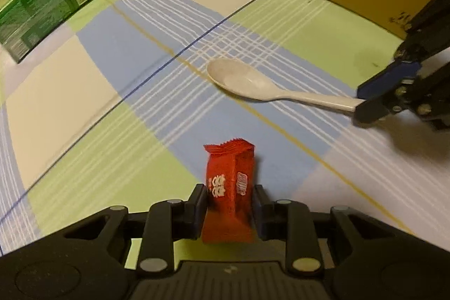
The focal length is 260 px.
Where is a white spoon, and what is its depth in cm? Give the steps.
Pixel: (234, 75)
Edge pixels: (207, 67), (342, 111)
Apparent span = sqrt((342 - 207)^2 + (111 - 67)^2) = 142 px
Real span ≈ 12.5 cm
Distance = focal length * real span / apparent span = 260 * 12.5 / 142 = 22.9 cm
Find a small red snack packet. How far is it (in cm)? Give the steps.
Pixel: (230, 165)
Edge pixels: (227, 242), (229, 141)
Apparent span = sqrt((229 - 227)^2 + (242 - 141)^2) = 101 px
Real span ≈ 6.0 cm
Distance = focal length * real span / apparent span = 260 * 6.0 / 101 = 15.4 cm
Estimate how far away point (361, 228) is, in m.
0.08
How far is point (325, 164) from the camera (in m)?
0.18
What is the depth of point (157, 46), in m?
0.27
